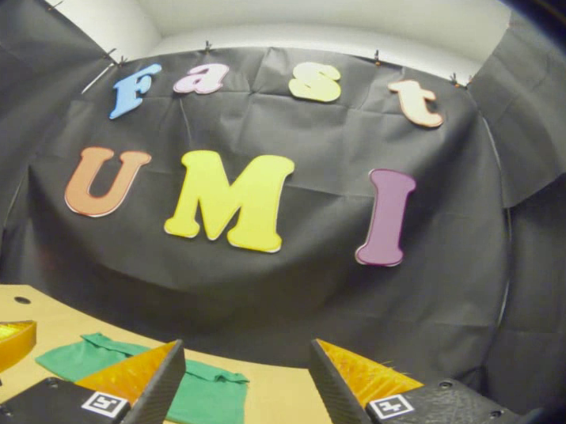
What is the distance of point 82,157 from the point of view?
74.6cm

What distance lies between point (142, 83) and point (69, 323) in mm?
1174

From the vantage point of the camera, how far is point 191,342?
0.611 m

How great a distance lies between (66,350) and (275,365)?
563 mm

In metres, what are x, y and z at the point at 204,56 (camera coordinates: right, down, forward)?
(-0.346, -0.884, 0.977)

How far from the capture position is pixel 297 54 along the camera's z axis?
3.118ft

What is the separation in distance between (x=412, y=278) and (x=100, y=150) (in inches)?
47.03

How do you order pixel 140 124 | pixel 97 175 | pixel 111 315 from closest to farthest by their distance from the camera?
pixel 111 315, pixel 97 175, pixel 140 124

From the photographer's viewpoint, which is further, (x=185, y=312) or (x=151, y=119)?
(x=151, y=119)

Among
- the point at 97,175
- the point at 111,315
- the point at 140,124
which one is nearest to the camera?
the point at 111,315

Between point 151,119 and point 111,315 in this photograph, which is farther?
point 151,119

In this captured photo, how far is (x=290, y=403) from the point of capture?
1.211 ft

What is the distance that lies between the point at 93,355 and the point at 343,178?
2.739ft

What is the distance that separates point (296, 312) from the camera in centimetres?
65.3

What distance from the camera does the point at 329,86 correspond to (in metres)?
0.886

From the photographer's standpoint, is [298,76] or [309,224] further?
[298,76]

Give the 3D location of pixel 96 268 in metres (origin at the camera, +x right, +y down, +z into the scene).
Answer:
(-0.587, 0.195, 0.624)

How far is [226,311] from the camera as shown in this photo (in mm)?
640

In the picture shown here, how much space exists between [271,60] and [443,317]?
1274 millimetres

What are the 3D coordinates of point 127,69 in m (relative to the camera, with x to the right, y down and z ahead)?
(-0.795, -0.922, 0.969)

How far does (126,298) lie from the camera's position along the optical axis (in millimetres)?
617

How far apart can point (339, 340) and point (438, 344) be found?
12.46 inches

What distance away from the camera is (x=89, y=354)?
32.3 cm
